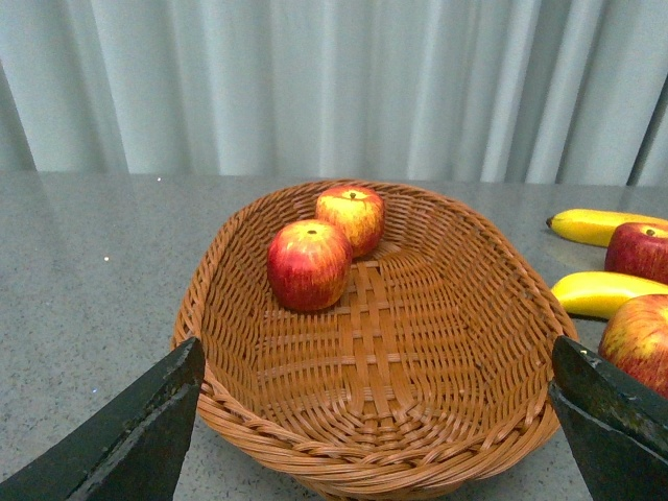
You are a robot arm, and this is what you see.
the apple basket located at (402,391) vertical alignment error from the tool axis, hand camera: Down by 14.1 centimetres.
the apple basket side-to-side offset from the gripper axis: Right by 3.6 centimetres.
the apple basket distance along gripper axis: 11.2 centimetres.
